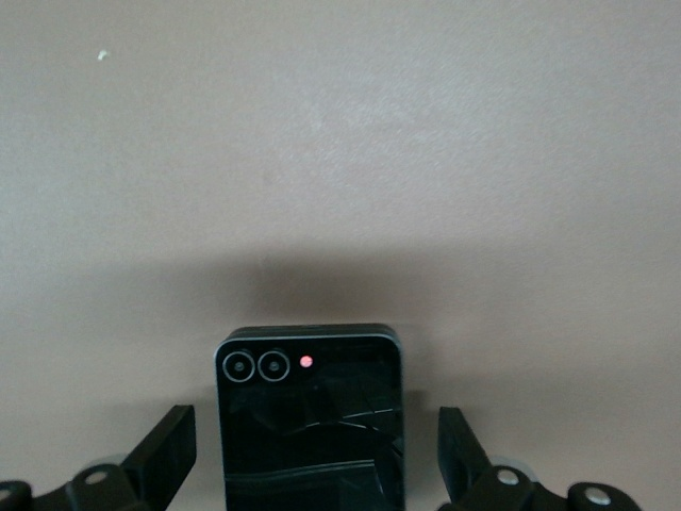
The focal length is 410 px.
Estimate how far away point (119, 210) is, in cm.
16.4
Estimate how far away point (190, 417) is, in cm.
14.8
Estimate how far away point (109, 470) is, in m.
0.108
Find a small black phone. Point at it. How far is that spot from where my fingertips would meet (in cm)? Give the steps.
Where the fingertips would meet: at (317, 416), depth ≈ 16.4 cm
Small black phone: at (311, 394), depth ≈ 15.5 cm
Ahead = object depth - fingertip depth = 15.5 - 16.4 = -0.9 cm
Right of the fingertips ≈ -0.2 cm
Down from the fingertips ≈ -1.2 cm
Total distance = sqrt(ahead^2 + right^2 + down^2) = sqrt((-0.9)^2 + (-0.2)^2 + (-1.2)^2) = 1.5 cm
